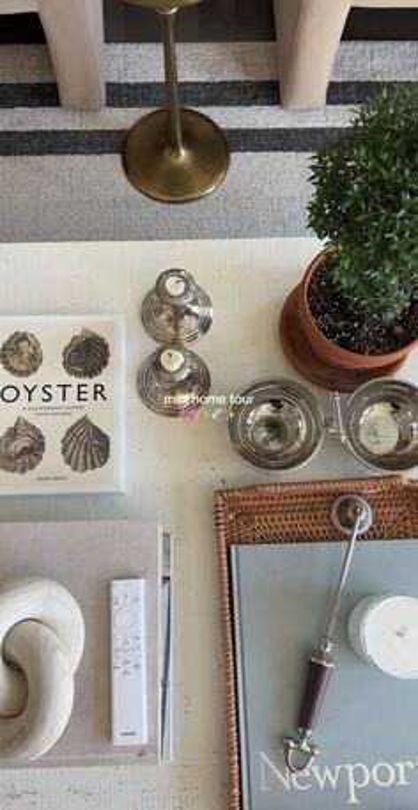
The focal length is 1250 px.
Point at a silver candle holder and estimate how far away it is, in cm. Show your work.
Location: (178, 309)
Edges: (170, 270), (185, 344)
Size in pixels = √((185 - 170)² + (344 - 270)²) = 76 px
True size ≈ 8.7 cm
Distance = focal length · true size / size in pixels = 1250 · 8.7 / 76 = 143.1 cm
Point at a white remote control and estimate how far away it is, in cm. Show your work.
Location: (128, 663)
Edges: (128, 580), (128, 745)
Size in pixels = 745 - 580 = 165 px
True size ≈ 17.0 cm
Distance = focal length · true size / size in pixels = 1250 · 17.0 / 165 = 128.8 cm
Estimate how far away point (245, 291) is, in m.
1.469
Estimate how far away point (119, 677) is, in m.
1.284
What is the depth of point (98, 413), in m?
1.407
